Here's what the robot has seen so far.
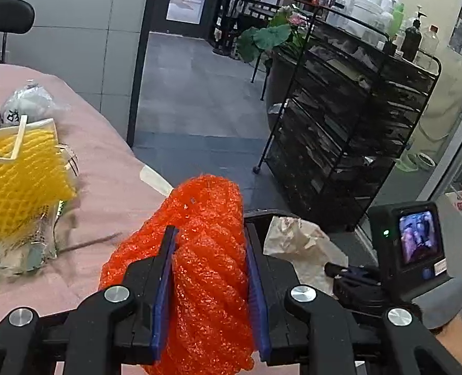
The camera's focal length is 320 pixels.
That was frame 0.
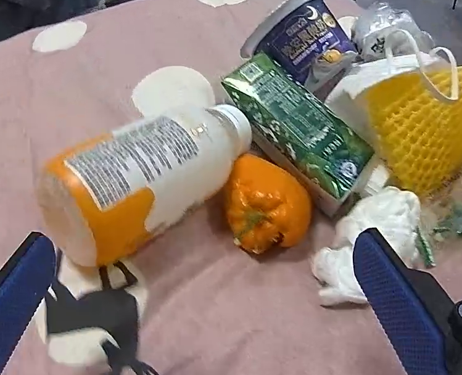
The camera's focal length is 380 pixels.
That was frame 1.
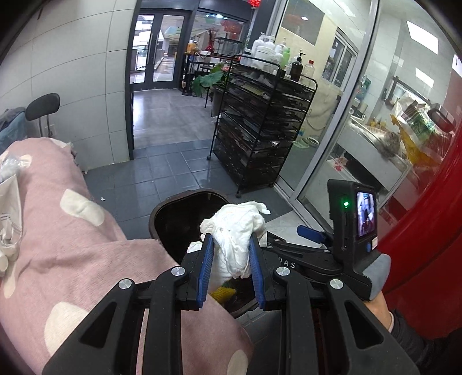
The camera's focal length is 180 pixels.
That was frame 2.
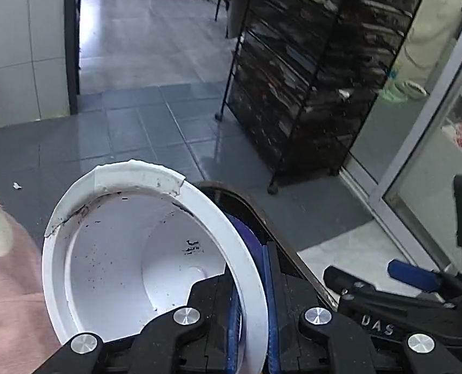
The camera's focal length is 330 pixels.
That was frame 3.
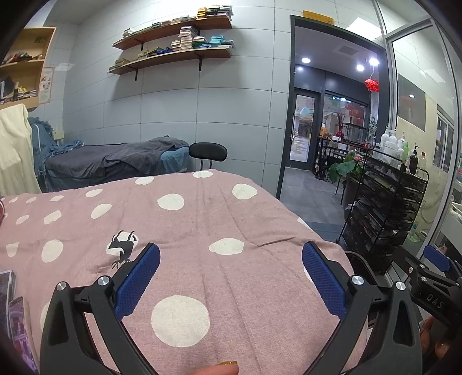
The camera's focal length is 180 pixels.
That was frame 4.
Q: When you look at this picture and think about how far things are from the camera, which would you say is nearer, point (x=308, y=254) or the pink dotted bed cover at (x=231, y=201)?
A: point (x=308, y=254)
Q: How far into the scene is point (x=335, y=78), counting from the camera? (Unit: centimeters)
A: about 329.3 centimeters
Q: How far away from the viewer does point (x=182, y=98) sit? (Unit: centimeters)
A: about 132.7 centimeters
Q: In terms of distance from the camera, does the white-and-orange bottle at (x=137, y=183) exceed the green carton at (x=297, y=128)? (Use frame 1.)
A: no
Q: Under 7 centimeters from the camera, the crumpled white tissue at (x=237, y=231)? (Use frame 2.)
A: no
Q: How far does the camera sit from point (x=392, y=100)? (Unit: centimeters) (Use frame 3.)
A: about 198.0 centimeters
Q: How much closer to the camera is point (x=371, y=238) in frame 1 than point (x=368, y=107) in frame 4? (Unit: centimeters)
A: 322.6 centimeters
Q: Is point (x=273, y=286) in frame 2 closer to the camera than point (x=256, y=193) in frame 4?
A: yes
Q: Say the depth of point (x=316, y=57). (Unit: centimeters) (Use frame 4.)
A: about 272.7 centimeters
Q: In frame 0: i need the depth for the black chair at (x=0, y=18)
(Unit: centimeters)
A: about 80.6 centimeters
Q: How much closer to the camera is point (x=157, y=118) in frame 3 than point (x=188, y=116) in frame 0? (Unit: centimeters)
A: 80.9 centimeters
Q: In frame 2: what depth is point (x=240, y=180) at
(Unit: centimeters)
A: about 120.9 centimeters
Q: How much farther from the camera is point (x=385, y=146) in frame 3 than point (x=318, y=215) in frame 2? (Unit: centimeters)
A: 38.0 centimeters
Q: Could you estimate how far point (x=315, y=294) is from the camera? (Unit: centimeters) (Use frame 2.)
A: about 6.4 centimeters
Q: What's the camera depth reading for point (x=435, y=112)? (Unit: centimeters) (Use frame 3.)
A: about 90.2 centimeters
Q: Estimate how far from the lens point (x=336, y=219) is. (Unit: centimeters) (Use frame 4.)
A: about 204.2 centimeters
